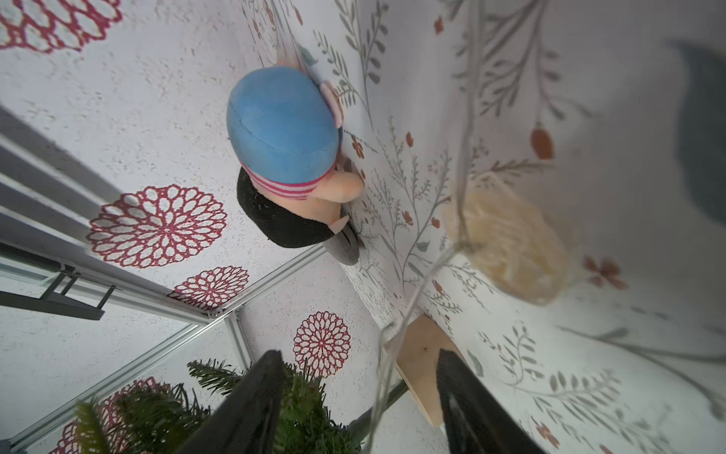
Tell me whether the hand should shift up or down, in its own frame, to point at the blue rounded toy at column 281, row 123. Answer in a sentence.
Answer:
In the gripper's own frame, pointing straight at the blue rounded toy at column 281, row 123 requires the gripper to move up.
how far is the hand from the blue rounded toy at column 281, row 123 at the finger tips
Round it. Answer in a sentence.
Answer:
Measured from the fingertips, the blue rounded toy at column 281, row 123 is 0.14 metres away.
